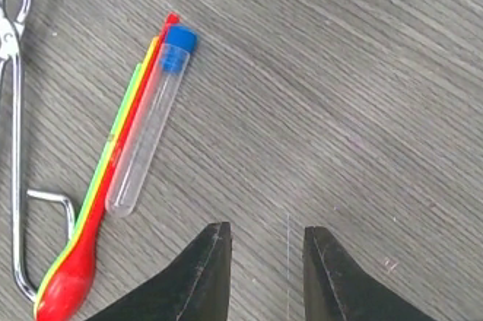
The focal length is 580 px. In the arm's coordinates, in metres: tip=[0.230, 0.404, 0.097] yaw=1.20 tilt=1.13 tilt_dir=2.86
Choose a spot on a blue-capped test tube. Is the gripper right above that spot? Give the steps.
Blue-capped test tube: pixel (180, 45)
Going straight down, the gripper lands at: (305, 264)
Gap right in the image ≈ -0.051 m
Gap up in the image ≈ 0.092 m
Image right, in the arm's axes = (cos(yaw), sin(yaw)) = (cos(1.20), sin(1.20)) = (0.362, 0.932)
Image up, in the arm's axes = (-sin(yaw), cos(yaw)) = (-0.932, 0.362)
Move = gap right · image right + gap up · image up = -0.051 · (0.362, 0.932) + 0.092 · (-0.932, 0.362) = (-0.104, -0.014) m
Target = tip + move = (0.230, 0.404) + (-0.104, -0.014) = (0.126, 0.390) m
Length of the move = √((-0.104)² + (-0.014)²) = 0.105 m
Lined up (within 0.02 m)? 0.105 ≥ 0.02, so no
